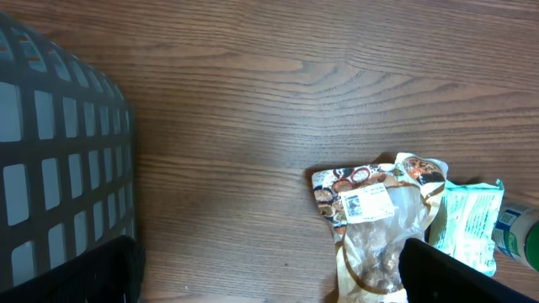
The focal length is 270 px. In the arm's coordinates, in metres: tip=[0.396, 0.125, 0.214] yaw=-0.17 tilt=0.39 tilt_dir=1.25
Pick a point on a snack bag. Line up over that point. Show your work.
Snack bag: at (379, 199)
Where the gripper would land: (257, 168)
Gap right in the image ≈ 0.126 m
Gap up in the image ≈ -0.027 m
Image right, in the arm's axes = (cos(yaw), sin(yaw)) = (cos(-0.17), sin(-0.17)) = (0.986, -0.169)
Image up, in the arm's axes = (-sin(yaw), cos(yaw)) = (0.169, 0.986)
Move = gap right × image right + gap up × image up = 0.126 × (0.986, -0.169) + (-0.027) × (0.169, 0.986) = (0.120, -0.048) m
New position = tip + move = (0.396, 0.125) + (0.120, -0.048) = (0.516, 0.077) m
Distance to move = √(0.120² + (-0.048)²) = 0.129 m
Already lined up (within 0.02 m)? 0.129 ≥ 0.02, so no
